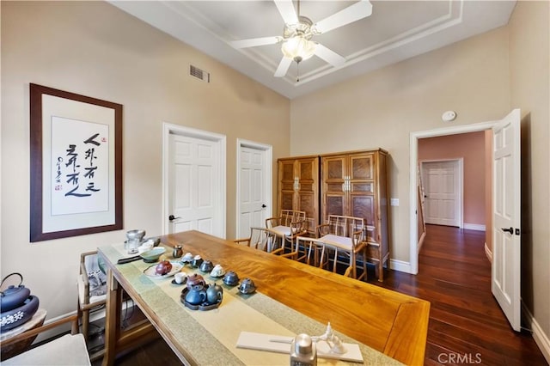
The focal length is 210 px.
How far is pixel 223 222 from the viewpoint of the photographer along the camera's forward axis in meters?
3.35

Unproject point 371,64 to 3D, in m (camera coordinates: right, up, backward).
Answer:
(1.58, 1.94, -3.37)

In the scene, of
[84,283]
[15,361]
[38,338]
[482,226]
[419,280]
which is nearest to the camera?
[15,361]

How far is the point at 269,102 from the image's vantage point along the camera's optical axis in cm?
423

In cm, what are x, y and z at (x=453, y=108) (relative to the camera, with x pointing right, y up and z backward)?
(246, 103, -285)

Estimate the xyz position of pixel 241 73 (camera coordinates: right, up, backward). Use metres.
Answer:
(-0.59, 1.94, -3.65)

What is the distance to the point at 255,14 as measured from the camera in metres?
2.48

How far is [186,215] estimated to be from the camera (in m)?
2.99

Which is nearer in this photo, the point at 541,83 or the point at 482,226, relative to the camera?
the point at 541,83

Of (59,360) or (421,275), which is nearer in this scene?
(59,360)

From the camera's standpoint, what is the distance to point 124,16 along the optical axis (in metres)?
2.34

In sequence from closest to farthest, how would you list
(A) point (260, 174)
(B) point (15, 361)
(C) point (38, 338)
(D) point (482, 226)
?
1. (B) point (15, 361)
2. (C) point (38, 338)
3. (A) point (260, 174)
4. (D) point (482, 226)

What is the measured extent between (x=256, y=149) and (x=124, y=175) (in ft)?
7.50

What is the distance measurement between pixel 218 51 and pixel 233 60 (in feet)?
0.93

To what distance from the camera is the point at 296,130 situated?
4613 mm

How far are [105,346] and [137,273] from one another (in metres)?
0.94

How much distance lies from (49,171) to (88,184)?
30 centimetres

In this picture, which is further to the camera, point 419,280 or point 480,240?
point 480,240

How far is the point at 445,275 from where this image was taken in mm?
2982

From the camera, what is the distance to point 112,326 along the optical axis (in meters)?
1.51

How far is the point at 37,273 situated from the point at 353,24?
4258mm

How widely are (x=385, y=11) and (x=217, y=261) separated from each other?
3227 millimetres

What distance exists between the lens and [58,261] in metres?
1.93
